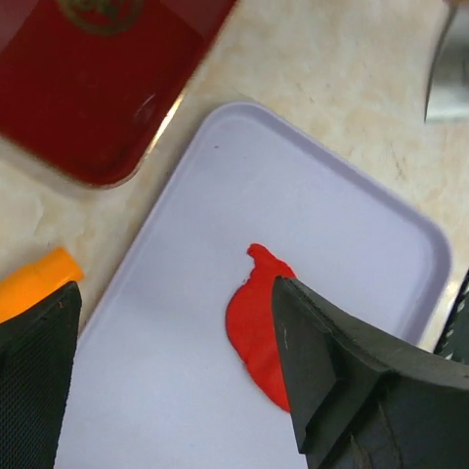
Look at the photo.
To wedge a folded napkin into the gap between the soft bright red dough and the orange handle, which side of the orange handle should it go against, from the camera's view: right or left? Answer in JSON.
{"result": "right"}
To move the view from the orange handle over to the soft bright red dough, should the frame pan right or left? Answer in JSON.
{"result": "right"}
